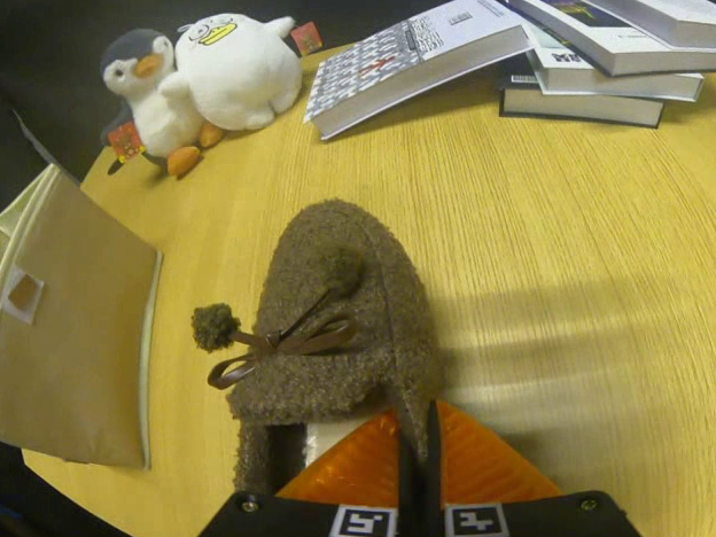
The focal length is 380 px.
Is the white duck at (238,69) or the surface at (616,414) the nearer one?

surface at (616,414)

Which would the camera see as farther away: the grey penguin at (141,92) or the wooden tabletop at (651,293)?

grey penguin

How far does the surface at (661,174) lie from the point of view of this shot (inches)? Leave out the unit.

8.8

If I'm looking through this camera, how far away is the surface at (597,397) (inches)? Leave out the unit.

7.2

Camera-to-surface at (440,467) range (inches)? Leave out the unit.

3.8

the surface at (340,93) vs the surface at (457,420), which is further away

surface at (340,93)

Find the distance between the white duck at (238,69) and the wooden tabletop at (651,293). Give it in inches. Leave out the unit.

19.2

